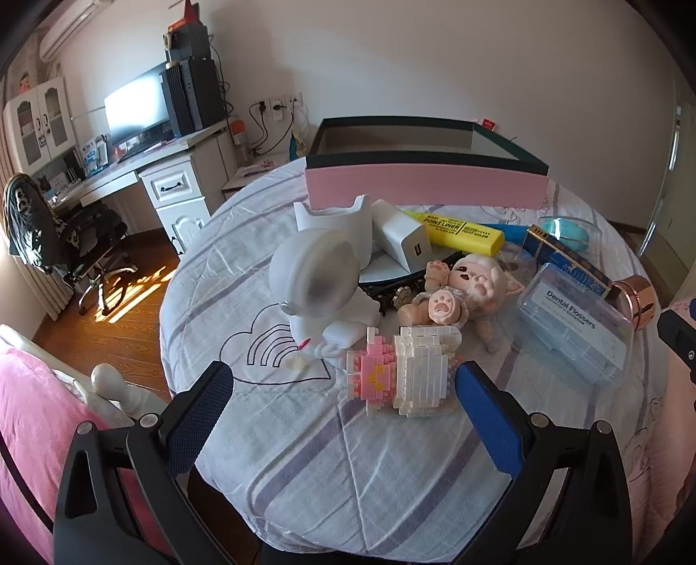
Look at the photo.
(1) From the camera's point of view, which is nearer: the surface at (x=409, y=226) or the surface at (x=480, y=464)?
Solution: surface at (x=480, y=464)
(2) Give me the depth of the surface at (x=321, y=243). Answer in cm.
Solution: 11.9
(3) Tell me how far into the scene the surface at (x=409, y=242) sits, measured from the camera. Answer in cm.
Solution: 17.6
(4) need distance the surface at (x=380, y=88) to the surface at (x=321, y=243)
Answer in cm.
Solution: 142.2
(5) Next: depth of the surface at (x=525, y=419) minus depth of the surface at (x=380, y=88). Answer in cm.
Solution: -104.3
